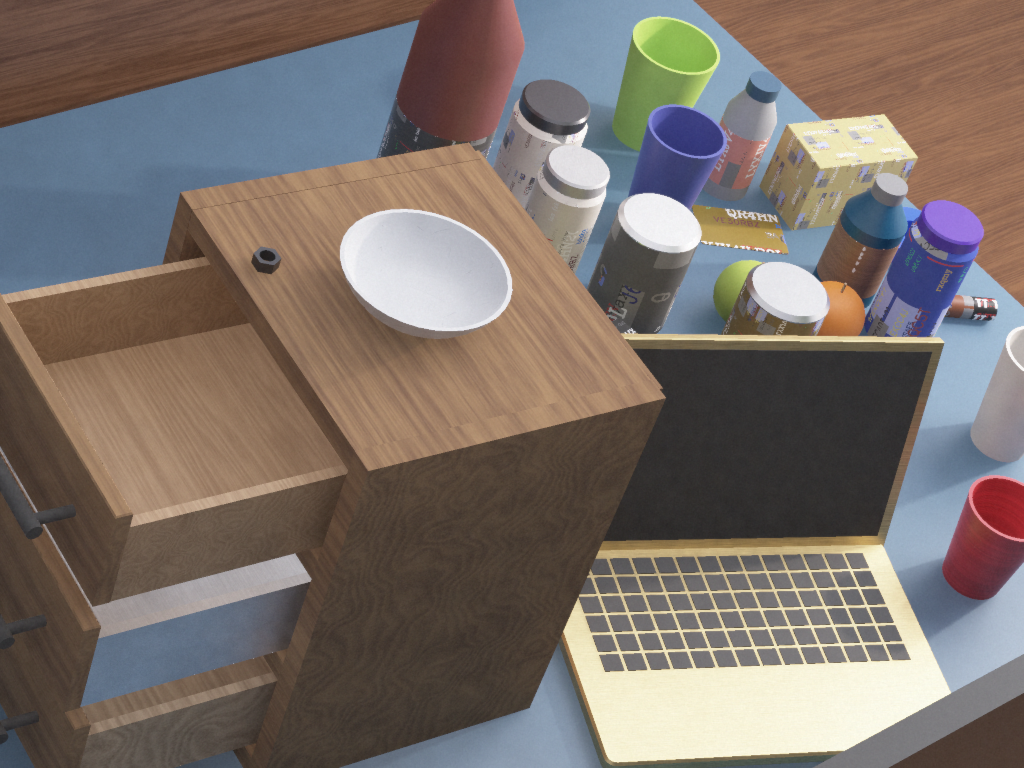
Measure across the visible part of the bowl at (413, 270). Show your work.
Actual span: about 11.5 cm
Endpoints: (340, 246), (508, 302)
Apparent span = sqrt((508 - 340)^2 + (302 - 246)^2) = 177 px
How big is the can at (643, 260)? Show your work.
Actual span: about 11.1 cm
Endpoints: (619, 317), (670, 198)
Apparent span = sqrt((670 - 619)^2 + (317 - 198)^2) = 129 px
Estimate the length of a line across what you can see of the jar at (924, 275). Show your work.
Actual span: about 6.0 cm
Endpoints: (894, 260), (956, 291)
Apparent span = sqrt((956 - 894)^2 + (291 - 260)^2) = 69 px
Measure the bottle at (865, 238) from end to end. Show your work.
Actual span: about 10.9 cm
Endpoints: (843, 283), (896, 176)
Apparent span = sqrt((896 - 843)^2 + (283 - 176)^2) = 119 px
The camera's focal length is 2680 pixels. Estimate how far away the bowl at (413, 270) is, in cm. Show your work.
Depth = focal length * actual span / apparent span = 2680 * 11.5 / 177 = 174.1 cm
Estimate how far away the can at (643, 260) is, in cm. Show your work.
Depth = focal length * actual span / apparent span = 2680 * 11.1 / 129 = 230.6 cm
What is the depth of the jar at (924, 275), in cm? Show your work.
Depth = focal length * actual span / apparent span = 2680 * 6.0 / 69 = 233.0 cm
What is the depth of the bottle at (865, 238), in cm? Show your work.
Depth = focal length * actual span / apparent span = 2680 * 10.9 / 119 = 245.5 cm
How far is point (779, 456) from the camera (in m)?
2.114
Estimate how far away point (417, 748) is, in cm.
192.6
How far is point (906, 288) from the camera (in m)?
2.345
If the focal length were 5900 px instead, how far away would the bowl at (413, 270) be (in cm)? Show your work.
Depth = focal length * actual span / apparent span = 5900 * 11.5 / 177 = 383.3 cm
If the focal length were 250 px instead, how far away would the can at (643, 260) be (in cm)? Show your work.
Depth = focal length * actual span / apparent span = 250 * 11.1 / 129 = 21.5 cm
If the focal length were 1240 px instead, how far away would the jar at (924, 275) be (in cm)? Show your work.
Depth = focal length * actual span / apparent span = 1240 * 6.0 / 69 = 107.8 cm
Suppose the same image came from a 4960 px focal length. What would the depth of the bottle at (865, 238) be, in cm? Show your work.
Depth = focal length * actual span / apparent span = 4960 * 10.9 / 119 = 454.3 cm
